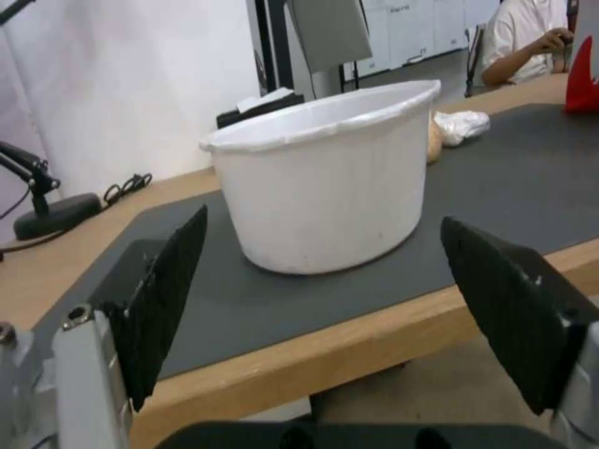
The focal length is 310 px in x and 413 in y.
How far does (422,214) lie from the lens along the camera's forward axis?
12.18 inches

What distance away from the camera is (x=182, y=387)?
0.193m

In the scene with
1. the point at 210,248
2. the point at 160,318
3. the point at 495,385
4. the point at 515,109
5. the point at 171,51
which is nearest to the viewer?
the point at 160,318

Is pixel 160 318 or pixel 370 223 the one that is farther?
pixel 370 223

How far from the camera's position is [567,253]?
0.215 meters

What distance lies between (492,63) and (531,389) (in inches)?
85.99

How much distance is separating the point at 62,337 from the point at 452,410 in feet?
3.985

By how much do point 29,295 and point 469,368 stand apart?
1.308 m

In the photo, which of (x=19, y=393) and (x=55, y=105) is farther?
(x=55, y=105)

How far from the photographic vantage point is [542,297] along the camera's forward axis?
77 millimetres

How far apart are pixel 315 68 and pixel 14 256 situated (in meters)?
1.825

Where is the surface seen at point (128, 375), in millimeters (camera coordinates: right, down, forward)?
(-44, 30, 78)

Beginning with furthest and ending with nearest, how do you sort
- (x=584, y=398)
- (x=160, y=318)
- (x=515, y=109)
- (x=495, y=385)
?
(x=495, y=385) → (x=515, y=109) → (x=160, y=318) → (x=584, y=398)

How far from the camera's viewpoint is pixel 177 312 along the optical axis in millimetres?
103

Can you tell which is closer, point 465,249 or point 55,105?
point 465,249

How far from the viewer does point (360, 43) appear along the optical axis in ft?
5.719

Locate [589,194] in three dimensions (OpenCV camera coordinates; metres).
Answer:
(0.260, -0.019, 0.269)

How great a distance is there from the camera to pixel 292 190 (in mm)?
223

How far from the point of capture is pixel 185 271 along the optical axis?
0.357ft

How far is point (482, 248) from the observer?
0.324 ft

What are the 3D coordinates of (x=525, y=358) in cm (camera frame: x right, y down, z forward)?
(6.3, 2.8, 8.3)

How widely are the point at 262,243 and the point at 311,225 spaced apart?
0.151 ft

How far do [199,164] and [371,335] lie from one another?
70.3 cm
